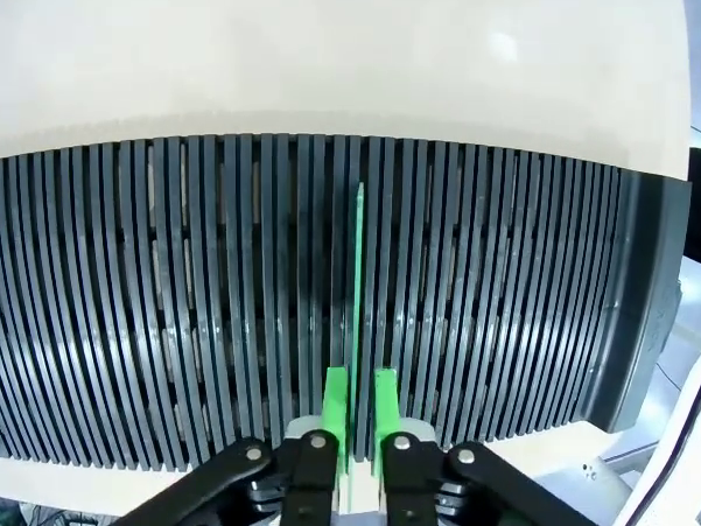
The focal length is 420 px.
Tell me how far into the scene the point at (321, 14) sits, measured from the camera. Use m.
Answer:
0.183 m
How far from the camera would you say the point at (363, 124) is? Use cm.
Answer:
20.2 cm
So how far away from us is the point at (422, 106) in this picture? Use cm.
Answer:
20.5 cm
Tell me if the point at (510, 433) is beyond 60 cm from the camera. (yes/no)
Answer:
No
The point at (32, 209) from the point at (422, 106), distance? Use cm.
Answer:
20.4 cm
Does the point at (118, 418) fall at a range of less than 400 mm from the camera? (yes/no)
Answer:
Yes
